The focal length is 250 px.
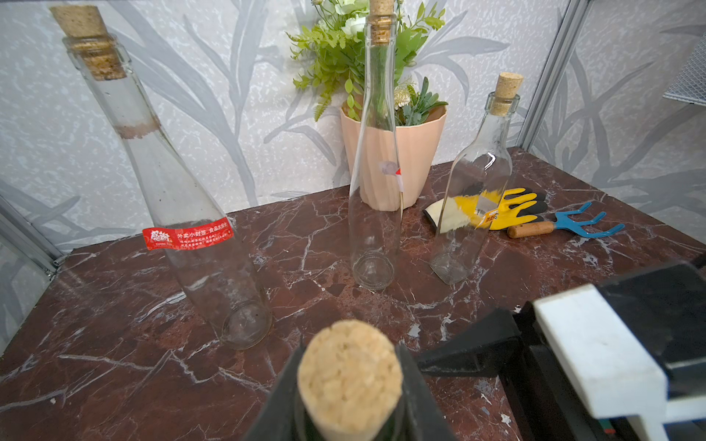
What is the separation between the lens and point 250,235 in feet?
1.63

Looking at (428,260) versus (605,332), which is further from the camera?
(428,260)

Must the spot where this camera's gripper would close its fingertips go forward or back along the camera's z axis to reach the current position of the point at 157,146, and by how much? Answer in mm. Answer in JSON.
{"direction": "forward", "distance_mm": 95}

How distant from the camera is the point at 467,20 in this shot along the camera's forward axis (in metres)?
0.54

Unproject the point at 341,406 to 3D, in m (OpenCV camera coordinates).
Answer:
(-0.002, 0.042, 0.059)

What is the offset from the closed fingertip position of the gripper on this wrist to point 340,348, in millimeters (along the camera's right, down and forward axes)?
(-3, -17, -26)

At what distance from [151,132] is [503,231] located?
54.0 centimetres

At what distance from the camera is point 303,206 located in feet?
1.84

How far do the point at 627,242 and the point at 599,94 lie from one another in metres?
0.36

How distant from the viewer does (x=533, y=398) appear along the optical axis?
0.474ft

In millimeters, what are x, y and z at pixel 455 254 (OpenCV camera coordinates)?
(154, 49, 367)

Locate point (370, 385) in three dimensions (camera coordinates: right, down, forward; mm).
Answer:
(5, 39, 63)

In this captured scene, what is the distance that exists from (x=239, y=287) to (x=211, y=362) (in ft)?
0.40

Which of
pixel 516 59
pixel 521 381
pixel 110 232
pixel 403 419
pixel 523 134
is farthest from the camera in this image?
pixel 523 134

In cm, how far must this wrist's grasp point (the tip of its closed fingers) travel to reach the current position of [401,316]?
28.6

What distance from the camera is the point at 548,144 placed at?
727 mm

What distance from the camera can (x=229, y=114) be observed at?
476mm

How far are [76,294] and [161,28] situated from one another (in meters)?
0.42

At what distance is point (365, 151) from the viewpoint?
276 millimetres

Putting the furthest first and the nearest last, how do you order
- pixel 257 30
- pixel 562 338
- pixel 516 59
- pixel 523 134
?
1. pixel 523 134
2. pixel 516 59
3. pixel 257 30
4. pixel 562 338

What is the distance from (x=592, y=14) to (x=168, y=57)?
890 mm

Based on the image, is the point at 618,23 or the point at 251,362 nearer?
the point at 251,362

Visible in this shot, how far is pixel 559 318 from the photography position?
93mm

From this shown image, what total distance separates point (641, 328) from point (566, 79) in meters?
0.83

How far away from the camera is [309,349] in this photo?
0.07 m

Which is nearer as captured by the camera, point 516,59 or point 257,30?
point 257,30

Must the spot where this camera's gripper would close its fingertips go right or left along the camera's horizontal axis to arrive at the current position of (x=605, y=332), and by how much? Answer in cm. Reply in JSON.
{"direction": "right", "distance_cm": 8.4}
